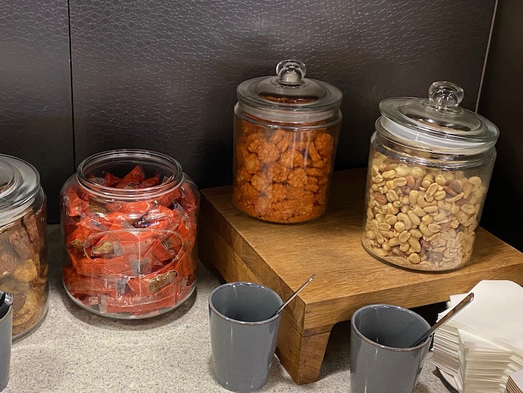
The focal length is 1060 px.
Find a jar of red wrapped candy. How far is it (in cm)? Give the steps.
Position in the image: (129, 234)
Endpoints: (129, 151), (131, 317)
Span in the image = √((131 − 129)² + (317 − 151)²) = 166 px
Real span ≈ 19.1 cm
Depth = focal length × real span ÷ span in the image = 1060 × 19.1 ÷ 166 = 122.0 cm
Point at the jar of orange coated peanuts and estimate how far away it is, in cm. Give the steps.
Position in the image: (285, 145)
Endpoints: (277, 220), (293, 62)
Span in the image = √((293 − 277)² + (220 − 62)²) = 159 px
Real span ≈ 18.8 cm
Depth = focal length × real span ÷ span in the image = 1060 × 18.8 ÷ 159 = 125.3 cm
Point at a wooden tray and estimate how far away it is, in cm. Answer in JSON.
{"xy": [332, 266], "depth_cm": 117.8}
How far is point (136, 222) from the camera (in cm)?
118.5
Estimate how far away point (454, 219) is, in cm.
115.6
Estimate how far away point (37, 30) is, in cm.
130.4
